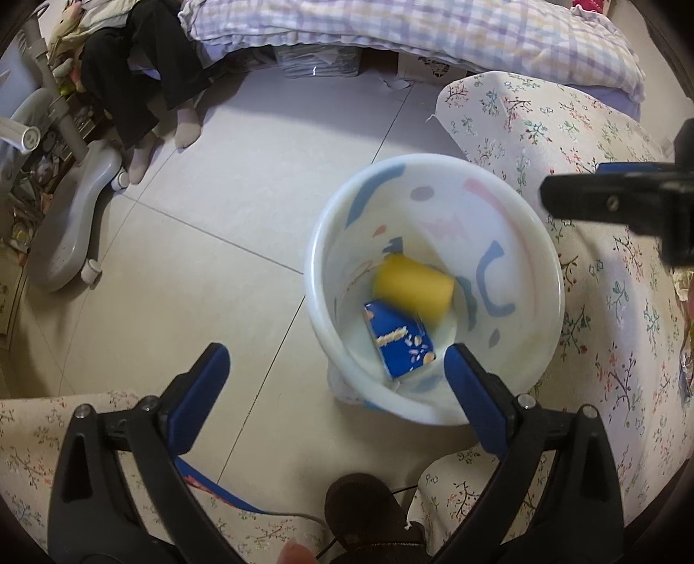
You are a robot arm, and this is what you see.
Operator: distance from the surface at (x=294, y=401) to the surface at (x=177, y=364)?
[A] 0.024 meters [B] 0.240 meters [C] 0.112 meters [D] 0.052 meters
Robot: B
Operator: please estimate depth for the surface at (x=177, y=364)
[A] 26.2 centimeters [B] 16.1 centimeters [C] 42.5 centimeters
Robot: C
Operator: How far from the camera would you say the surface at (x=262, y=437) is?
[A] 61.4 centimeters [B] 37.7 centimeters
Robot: B
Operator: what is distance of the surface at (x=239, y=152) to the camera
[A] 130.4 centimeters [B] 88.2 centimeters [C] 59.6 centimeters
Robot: C
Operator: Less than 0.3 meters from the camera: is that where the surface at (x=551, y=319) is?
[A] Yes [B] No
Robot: A
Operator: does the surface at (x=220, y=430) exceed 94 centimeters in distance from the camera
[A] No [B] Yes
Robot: A
